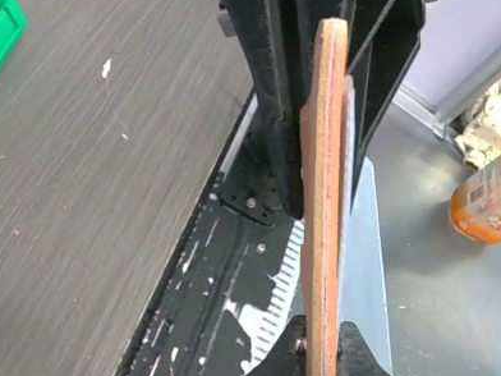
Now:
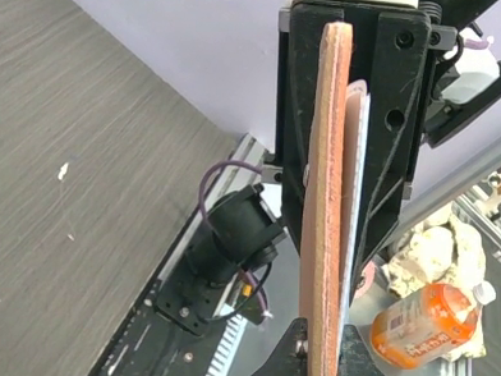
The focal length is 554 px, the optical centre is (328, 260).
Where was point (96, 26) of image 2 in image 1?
out of view
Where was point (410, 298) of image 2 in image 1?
[490, 167]
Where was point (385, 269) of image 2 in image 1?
[459, 141]
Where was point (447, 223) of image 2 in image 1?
out of view
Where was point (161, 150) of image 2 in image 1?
[205, 35]
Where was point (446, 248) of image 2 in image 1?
out of view
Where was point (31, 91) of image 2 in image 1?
out of view
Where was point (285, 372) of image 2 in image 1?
on the gripper
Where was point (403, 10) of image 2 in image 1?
out of view
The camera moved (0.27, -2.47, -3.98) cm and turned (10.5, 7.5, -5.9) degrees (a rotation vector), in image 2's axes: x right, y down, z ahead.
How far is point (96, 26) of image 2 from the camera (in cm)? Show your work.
In image 1: out of view, so can't triangulate
Estimated depth ≈ 80.4 cm
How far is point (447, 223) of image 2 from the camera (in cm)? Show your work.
In image 1: out of view, so can't triangulate
Estimated depth ≈ 105.6 cm
